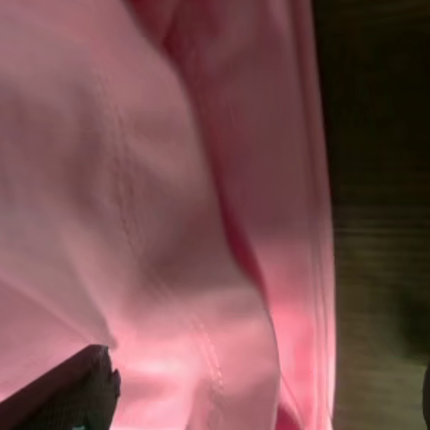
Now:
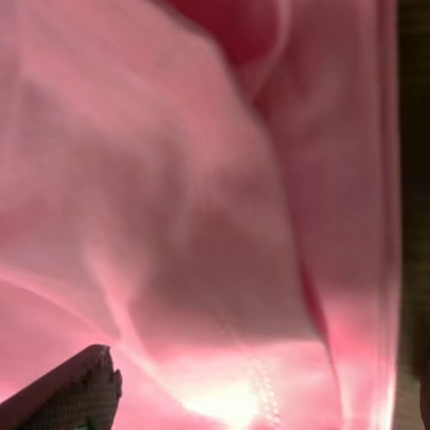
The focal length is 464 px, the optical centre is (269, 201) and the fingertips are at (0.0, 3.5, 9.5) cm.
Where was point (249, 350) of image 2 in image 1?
[184, 304]
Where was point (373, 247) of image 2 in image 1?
[305, 189]
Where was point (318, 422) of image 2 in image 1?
[257, 371]
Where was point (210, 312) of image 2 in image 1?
[140, 267]
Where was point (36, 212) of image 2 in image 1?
out of view
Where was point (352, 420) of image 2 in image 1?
[294, 370]
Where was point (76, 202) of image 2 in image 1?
out of view
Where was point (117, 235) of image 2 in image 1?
[38, 194]
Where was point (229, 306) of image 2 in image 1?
[157, 259]
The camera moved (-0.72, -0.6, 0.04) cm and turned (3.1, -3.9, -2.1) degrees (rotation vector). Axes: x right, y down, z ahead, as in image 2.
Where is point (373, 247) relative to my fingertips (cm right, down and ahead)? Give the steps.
In image 1: (305, 189)
Lens distortion: small
Corrected for the turn = (305, 189) rotated by (-3.1, 3.9, 2.1) degrees = (337, 216)
Shift in x = 337 - 373 = -36 px
Pixels from centre = 337 - 269 = 68 px
Depth = (focal length * move right - pixels from centre * move ahead) / shift = (464 * (-0.72) - 68 * 0.04) / (-36) = (-334.08 - 2.72) / (-36) = -336.8 / (-36) = 9.4 cm
Right of the camera = (x - centre x) * depth / focal length = (373 - 269) * 9.4 / 464 = 2.1 cm
Down from the camera = (y - centre y) * depth / focal length = (247 - 201) * 9.4 / 464 = 0.9 cm
From the fingertips = (right, down, depth) - fingertips = (2.1, 0.9, 9.4) - (0.0, 3.5, 9.5) = (2.1, -2.6, -0.1) cm
If I closed now, would that point be between the fingertips? no
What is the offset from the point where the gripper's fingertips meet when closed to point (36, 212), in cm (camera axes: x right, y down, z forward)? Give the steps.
In image 1: out of view, so can't triangulate
Depth ≈ 10.7 cm
Right of the camera = (x - centre x) * depth / focal length = (36 - 269) * 10.7 / 464 = -5.4 cm
Down from the camera = (y - centre y) * depth / focal length = (212 - 201) * 10.7 / 464 = 0.3 cm
From the fingertips = (right, down, depth) - fingertips = (-5.4, 0.3, 10.7) - (0.0, 3.5, 9.5) = (-5.4, -3.2, 1.2) cm
If I closed now, would that point be between the fingertips? no
